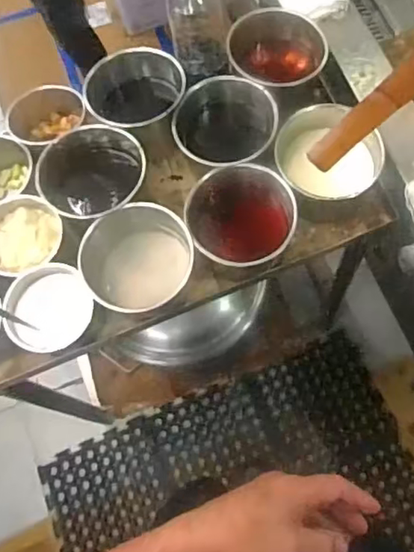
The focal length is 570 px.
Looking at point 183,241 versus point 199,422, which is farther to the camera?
point 199,422

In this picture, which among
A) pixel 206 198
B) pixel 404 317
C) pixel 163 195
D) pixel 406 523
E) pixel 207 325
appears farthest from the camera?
pixel 406 523

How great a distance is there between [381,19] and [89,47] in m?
0.865

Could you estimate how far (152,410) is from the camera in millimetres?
1428

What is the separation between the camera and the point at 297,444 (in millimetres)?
1399

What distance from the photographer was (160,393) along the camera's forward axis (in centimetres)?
142.5

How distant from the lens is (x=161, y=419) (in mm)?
1427

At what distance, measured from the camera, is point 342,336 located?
56.55 inches

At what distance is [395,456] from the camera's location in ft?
4.433

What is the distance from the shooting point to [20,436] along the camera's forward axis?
1.634m

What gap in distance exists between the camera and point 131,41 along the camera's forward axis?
1.809 meters

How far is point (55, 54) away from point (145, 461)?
4.244ft

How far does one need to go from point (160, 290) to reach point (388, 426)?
842 mm

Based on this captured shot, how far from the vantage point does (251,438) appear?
1406 mm

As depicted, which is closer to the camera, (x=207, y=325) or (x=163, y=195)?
(x=163, y=195)

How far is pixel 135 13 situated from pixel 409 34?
1069 millimetres

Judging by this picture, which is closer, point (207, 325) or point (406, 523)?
point (207, 325)

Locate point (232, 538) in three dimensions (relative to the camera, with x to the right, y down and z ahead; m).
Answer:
(0.020, 0.194, 0.427)

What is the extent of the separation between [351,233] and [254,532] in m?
0.532

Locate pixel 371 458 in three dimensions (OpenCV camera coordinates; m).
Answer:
(0.394, 0.435, 1.353)

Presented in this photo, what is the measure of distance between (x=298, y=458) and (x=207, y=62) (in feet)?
3.162

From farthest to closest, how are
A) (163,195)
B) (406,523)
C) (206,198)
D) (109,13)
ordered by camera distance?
(109,13), (406,523), (163,195), (206,198)

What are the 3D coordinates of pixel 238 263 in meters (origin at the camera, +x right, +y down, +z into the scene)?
(0.045, -0.018, 0.802)
